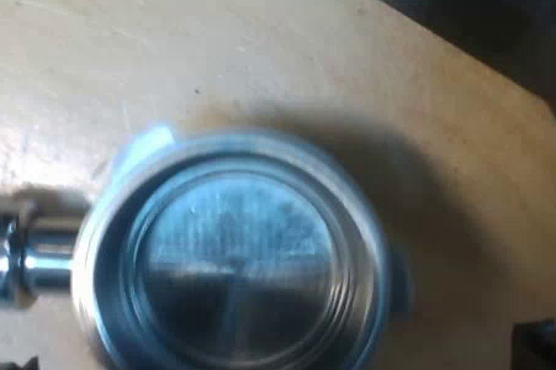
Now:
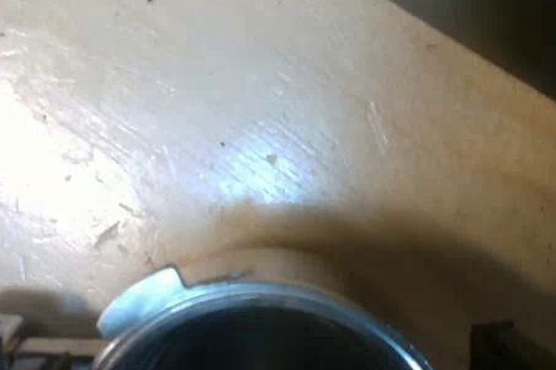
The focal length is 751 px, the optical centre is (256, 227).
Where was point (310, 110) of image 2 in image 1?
[266, 63]
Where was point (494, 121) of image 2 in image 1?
[411, 70]
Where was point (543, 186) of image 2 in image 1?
[450, 122]
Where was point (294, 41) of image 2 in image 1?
[253, 7]
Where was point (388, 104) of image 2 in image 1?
[328, 57]
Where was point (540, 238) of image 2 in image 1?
[449, 164]
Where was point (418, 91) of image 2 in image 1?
[351, 47]
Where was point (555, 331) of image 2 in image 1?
[462, 239]
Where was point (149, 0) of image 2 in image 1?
out of view
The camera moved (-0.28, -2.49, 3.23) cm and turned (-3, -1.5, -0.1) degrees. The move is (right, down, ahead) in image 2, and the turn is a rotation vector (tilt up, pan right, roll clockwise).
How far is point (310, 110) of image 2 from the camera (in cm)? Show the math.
Match in image 1: (266, 63)
Lens distortion: small
With the camera's turn undone = (266, 63) rotated by (3, 1.5, 0.1) degrees = (286, 21)
Disparity in y = 21 - 110 = -89 px
Pixels from centre = 21 - 227 = -206 px
Depth = (focal length * move down - pixels from centre * move ahead) / disparity = (751 * (-2.49) - (-206) * 3.23) / (-89) = (-1869.99 - (-665.38)) / (-89) = -1204.61 / (-89) = 13.5 cm
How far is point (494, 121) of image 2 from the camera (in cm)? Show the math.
Match in image 1: (411, 70)
Lens distortion: small
With the camera's turn undone = (411, 70) rotated by (3, 1.5, 0.1) degrees = (434, 28)
Disparity in y = 28 - 121 = -93 px
Pixels from centre = 28 - 227 = -199 px
Depth = (focal length * move down - pixels from centre * move ahead) / disparity = (751 * (-2.49) - (-199) * 3.23) / (-93) = (-1869.99 - (-642.77)) / (-93) = -1227.22 / (-93) = 13.2 cm
